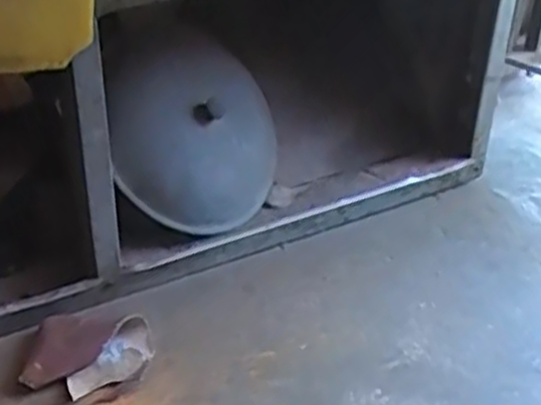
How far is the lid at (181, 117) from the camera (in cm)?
102.0
